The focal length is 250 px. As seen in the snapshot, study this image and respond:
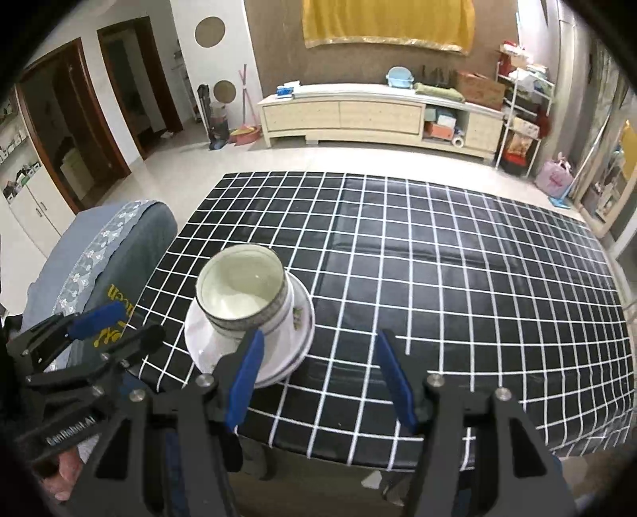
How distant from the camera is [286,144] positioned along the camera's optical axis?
1685mm

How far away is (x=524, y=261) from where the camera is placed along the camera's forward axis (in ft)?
1.21

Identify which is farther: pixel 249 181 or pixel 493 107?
pixel 493 107

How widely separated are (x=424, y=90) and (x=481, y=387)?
5.615 ft

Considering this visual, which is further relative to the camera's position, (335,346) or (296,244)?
(296,244)

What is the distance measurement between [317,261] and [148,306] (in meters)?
0.35

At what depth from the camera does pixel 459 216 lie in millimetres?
456

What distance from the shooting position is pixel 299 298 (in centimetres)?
33.2

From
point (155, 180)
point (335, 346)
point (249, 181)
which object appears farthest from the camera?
point (155, 180)

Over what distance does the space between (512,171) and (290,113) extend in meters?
1.71

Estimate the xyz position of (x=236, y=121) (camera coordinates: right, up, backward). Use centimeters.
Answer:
(-74.0, 132.6, -179.5)

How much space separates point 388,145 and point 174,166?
187.4cm

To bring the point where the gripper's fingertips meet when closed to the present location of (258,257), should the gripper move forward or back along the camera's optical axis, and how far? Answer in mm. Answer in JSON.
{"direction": "forward", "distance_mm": 152}

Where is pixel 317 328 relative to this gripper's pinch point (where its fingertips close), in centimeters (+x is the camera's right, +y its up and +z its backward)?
(-0.4, -4.8, -21.4)

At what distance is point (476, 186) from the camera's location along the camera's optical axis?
4.004ft

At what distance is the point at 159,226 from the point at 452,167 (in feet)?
5.45

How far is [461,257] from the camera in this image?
1.285 ft

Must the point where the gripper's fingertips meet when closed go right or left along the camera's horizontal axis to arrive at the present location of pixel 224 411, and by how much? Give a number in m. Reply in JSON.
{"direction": "left", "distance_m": 0.031}

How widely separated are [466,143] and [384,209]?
1.48 meters

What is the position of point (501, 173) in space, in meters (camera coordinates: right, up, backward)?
(1.333, 0.702, -1.305)

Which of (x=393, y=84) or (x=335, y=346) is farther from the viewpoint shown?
(x=393, y=84)

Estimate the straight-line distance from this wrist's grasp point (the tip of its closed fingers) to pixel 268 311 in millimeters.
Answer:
122

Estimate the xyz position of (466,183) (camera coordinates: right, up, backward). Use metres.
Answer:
(0.907, 0.530, -1.233)

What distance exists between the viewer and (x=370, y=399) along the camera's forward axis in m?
0.27

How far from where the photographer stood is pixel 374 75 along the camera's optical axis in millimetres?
1362

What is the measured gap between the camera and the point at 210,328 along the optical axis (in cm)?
32.8

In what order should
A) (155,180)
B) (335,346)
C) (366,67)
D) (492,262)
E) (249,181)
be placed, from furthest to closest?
(155,180) → (366,67) → (249,181) → (492,262) → (335,346)
